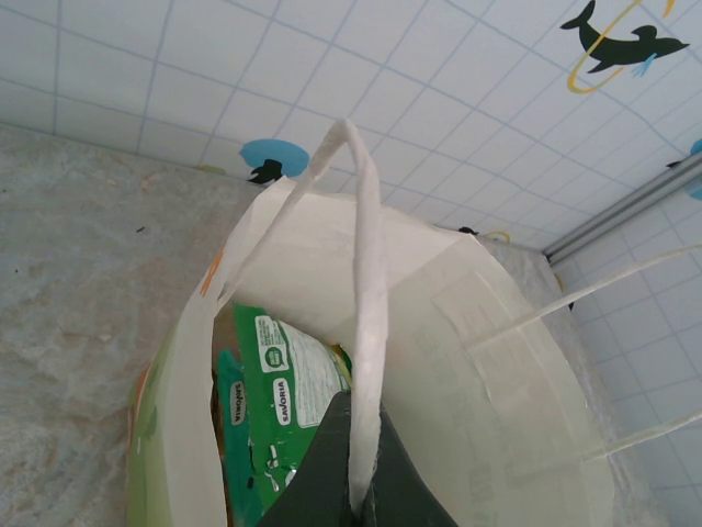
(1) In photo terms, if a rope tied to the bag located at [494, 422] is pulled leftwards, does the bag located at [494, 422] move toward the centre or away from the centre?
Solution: toward the centre
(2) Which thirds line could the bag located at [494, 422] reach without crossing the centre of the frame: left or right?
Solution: right
